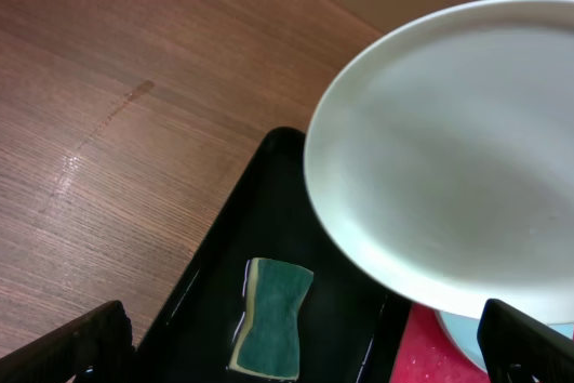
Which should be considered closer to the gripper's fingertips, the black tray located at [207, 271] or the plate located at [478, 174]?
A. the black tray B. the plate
B

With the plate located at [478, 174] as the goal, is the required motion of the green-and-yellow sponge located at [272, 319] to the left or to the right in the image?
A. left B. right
B

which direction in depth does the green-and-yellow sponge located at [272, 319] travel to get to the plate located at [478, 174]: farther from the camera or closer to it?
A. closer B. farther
A

